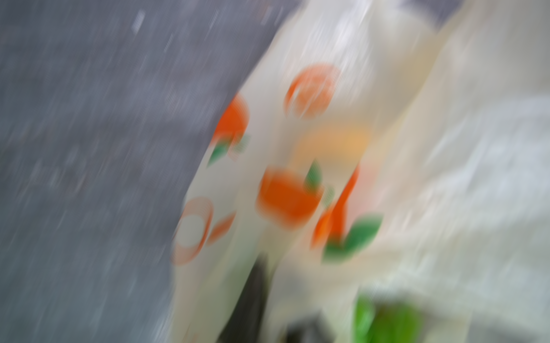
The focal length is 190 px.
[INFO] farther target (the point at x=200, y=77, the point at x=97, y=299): the point at x=200, y=77
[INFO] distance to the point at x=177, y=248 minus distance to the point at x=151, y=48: -36 millimeters
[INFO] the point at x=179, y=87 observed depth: 180 millimeters
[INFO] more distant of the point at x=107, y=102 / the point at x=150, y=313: the point at x=107, y=102
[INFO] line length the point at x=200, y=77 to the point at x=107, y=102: 81 millimeters
